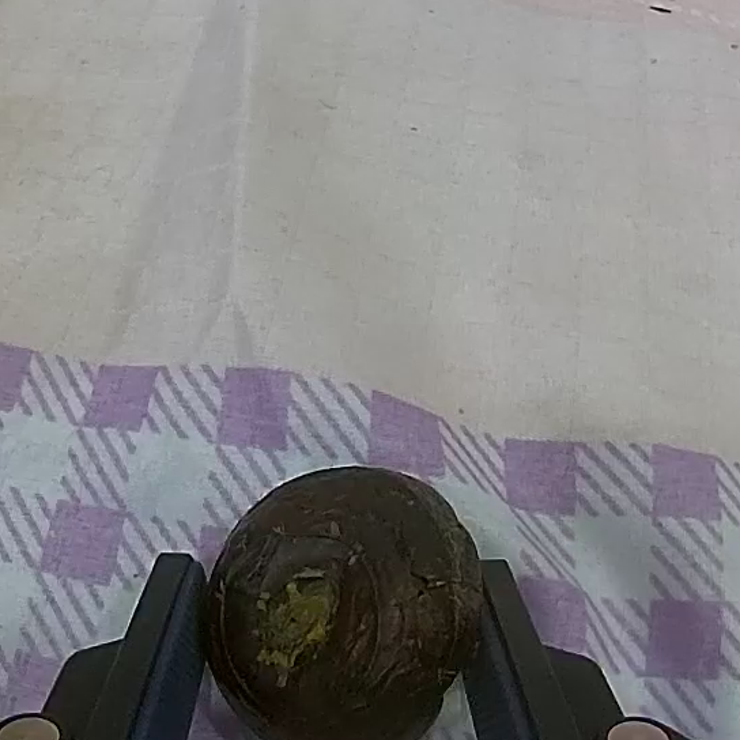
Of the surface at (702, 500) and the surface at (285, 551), the surface at (285, 551) is higher.
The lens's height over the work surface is five inches.
